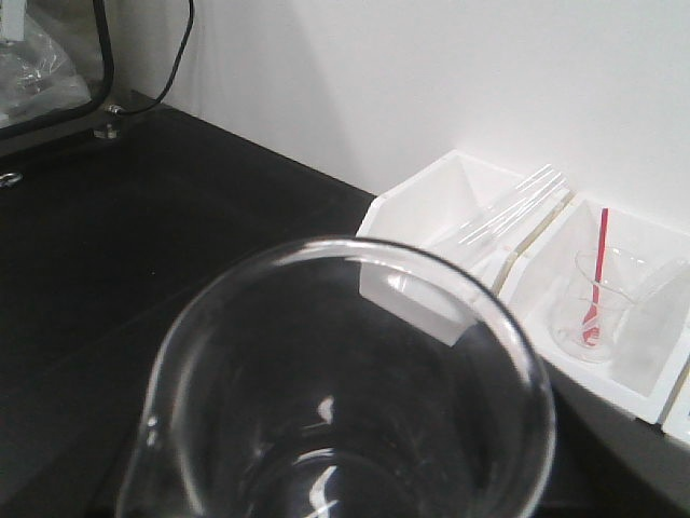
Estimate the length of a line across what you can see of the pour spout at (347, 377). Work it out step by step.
True size ≈ 7.1 cm
Edge pixels: (150, 377), (547, 377)
Size in pixels = 547 - 150 = 397 px
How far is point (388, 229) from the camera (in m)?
0.617
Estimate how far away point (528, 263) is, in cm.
52.9
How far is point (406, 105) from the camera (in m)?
0.741
